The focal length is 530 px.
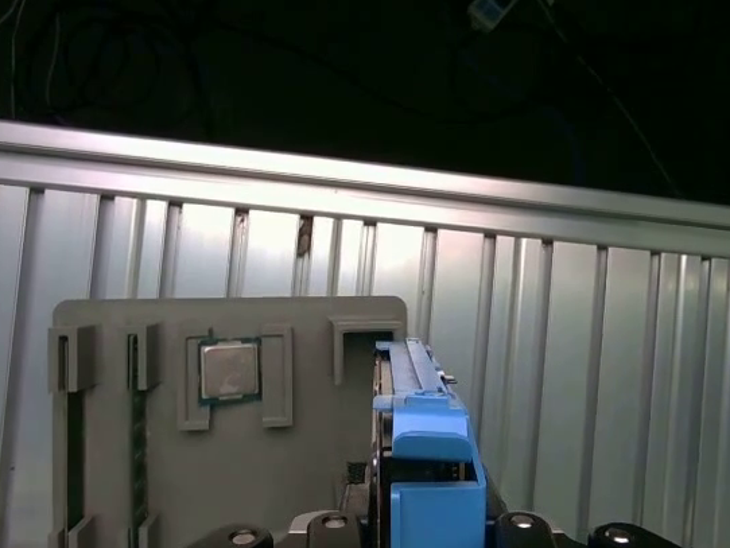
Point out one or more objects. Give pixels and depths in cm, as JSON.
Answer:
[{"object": "disk", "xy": [428, 449], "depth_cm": 12.0}, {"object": "ribbed aluminium table", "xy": [608, 352], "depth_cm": 35.1}, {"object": "square processor chip", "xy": [226, 372], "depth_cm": 31.2}, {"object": "grey tray", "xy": [298, 331], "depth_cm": 32.3}]

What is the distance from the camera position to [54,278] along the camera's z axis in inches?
12.67

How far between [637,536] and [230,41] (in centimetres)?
122.6

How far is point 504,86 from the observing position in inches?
46.99

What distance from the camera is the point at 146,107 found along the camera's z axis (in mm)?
1136

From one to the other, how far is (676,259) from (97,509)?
1.311ft

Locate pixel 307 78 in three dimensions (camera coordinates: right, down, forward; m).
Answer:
(-0.123, -0.422, 1.157)

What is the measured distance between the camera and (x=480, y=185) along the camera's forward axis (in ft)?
1.128

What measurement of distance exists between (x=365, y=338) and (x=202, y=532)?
14.8 centimetres

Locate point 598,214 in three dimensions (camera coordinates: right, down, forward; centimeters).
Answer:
(15.7, -4.0, 35.0)

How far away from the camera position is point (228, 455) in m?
0.318

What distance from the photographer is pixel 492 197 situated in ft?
1.129

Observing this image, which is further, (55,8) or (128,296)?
(55,8)

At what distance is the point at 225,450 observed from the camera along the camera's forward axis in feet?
1.042

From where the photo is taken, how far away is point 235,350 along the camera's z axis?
31.4 cm

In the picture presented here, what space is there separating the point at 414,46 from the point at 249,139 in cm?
41.7

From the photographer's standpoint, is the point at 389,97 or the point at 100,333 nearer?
the point at 100,333

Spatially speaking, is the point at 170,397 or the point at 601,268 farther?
the point at 601,268
